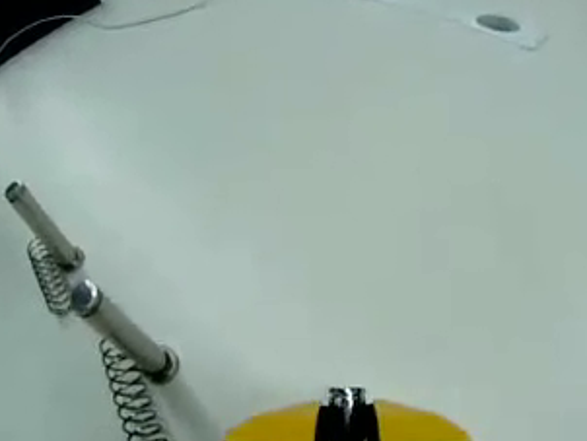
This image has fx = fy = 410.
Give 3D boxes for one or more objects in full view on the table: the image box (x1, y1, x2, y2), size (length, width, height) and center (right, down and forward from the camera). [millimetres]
- silver metal cylinder: [70, 280, 179, 383]; [13, 11, 58]; [-60, 43, 135] mm

